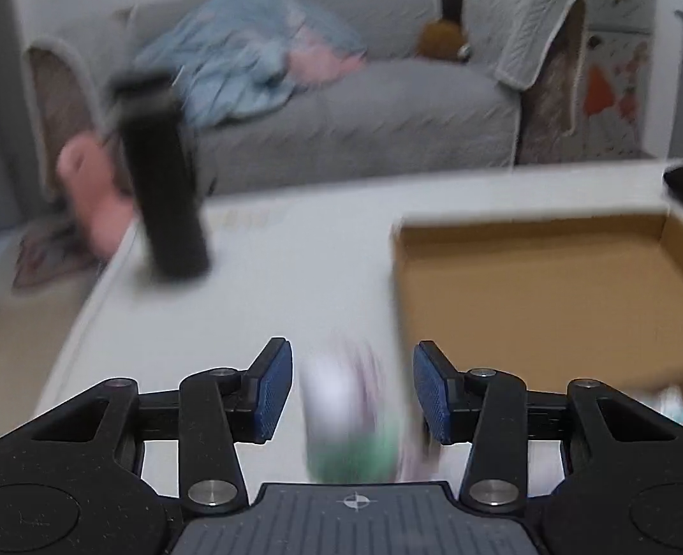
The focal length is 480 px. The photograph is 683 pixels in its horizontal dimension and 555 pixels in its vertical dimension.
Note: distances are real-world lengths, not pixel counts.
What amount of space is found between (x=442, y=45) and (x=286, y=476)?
1633mm

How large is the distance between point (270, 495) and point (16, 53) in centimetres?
214.1

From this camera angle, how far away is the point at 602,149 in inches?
64.97

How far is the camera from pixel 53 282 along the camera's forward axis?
1400 millimetres

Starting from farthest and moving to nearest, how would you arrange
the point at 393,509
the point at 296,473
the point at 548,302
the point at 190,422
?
the point at 548,302, the point at 296,473, the point at 190,422, the point at 393,509

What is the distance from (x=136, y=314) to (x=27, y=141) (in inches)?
69.14

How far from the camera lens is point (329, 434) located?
0.123 meters

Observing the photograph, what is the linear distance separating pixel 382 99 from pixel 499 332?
1041 mm

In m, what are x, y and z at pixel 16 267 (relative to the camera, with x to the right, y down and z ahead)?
(-1.237, -0.013, 1.511)

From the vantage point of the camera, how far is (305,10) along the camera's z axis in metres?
1.536

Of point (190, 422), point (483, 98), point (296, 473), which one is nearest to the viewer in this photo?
point (190, 422)

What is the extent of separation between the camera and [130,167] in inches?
16.57

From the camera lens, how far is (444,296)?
17.43 inches

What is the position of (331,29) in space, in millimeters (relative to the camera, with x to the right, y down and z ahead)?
(-43, -899, 1570)

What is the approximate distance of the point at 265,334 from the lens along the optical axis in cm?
42.9

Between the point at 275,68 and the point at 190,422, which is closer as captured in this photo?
the point at 190,422

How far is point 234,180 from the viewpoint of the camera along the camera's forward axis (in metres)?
1.287

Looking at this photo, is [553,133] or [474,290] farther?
[553,133]

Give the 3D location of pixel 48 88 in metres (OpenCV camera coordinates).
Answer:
(-0.831, -0.512, 1.081)

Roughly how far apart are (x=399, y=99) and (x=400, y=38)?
541 mm

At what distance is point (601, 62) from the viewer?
1446 millimetres

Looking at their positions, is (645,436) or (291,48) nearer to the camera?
(645,436)

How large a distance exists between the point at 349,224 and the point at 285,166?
76.8cm
